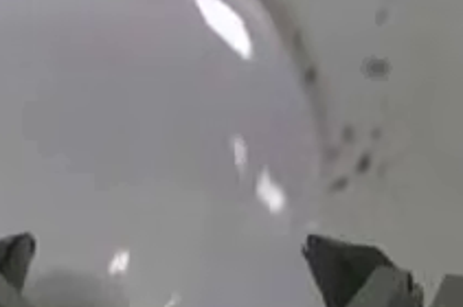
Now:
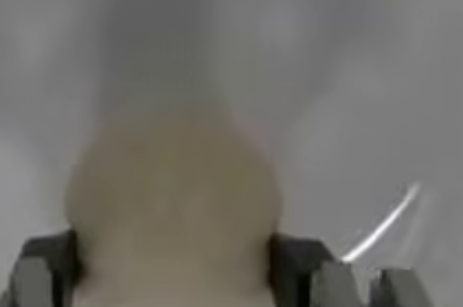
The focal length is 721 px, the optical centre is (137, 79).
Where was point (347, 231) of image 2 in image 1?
out of view
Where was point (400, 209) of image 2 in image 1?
out of view
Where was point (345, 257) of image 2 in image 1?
out of view
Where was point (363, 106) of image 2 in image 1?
[234, 295]
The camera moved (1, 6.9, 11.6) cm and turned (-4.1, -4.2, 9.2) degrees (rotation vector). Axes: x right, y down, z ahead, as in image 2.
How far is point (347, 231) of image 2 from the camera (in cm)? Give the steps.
Same point in image 1: out of view, so can't triangulate
Estimated depth: about 29.1 cm
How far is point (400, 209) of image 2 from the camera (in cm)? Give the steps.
Same point in image 1: out of view, so can't triangulate
Estimated depth: about 29.4 cm
